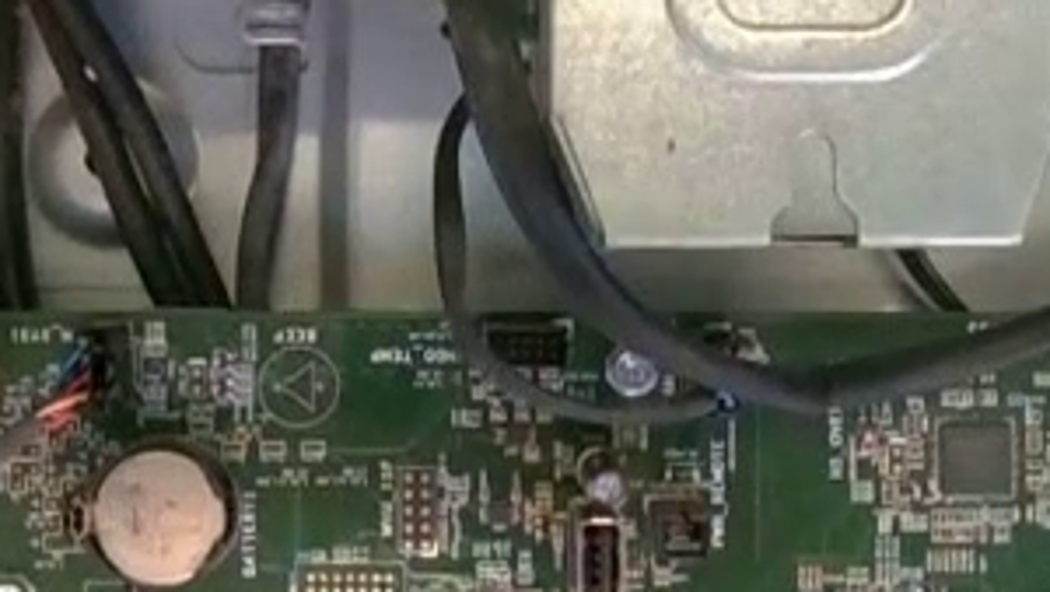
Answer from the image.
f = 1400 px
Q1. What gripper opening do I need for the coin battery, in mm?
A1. 22 mm

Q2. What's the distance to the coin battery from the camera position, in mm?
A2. 205 mm

